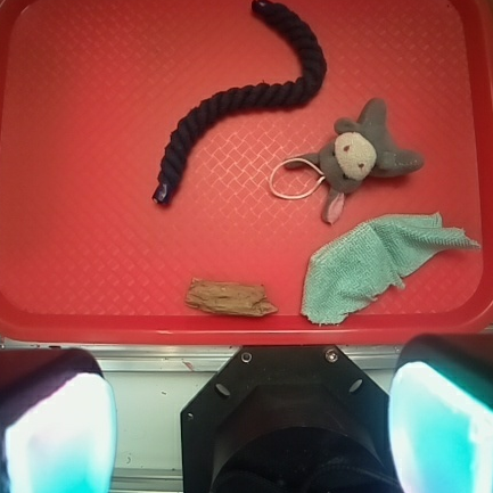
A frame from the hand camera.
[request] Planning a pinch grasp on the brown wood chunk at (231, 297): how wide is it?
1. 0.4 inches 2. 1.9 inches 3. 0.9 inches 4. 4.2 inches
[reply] 3
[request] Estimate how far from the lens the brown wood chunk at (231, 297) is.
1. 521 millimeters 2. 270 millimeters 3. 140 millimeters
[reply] 2
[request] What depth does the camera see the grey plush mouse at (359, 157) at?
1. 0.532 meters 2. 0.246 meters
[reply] 2
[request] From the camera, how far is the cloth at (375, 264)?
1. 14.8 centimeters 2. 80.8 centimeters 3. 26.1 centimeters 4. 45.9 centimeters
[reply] 3
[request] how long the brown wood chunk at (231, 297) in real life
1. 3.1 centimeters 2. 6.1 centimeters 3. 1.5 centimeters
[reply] 2
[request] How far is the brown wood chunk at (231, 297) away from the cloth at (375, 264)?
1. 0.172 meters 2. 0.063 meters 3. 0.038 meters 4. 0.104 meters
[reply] 4
